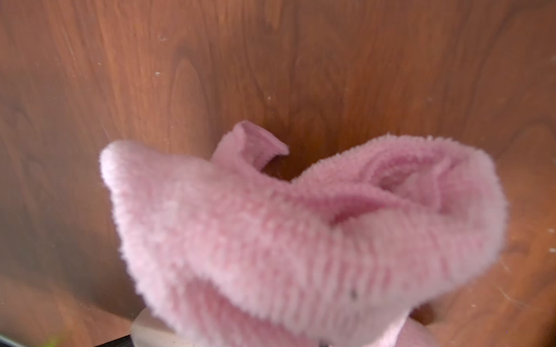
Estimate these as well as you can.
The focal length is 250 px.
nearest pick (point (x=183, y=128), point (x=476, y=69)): Point (x=476, y=69).
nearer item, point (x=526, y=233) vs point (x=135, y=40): Point (x=526, y=233).
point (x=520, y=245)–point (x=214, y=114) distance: 0.149 metres.
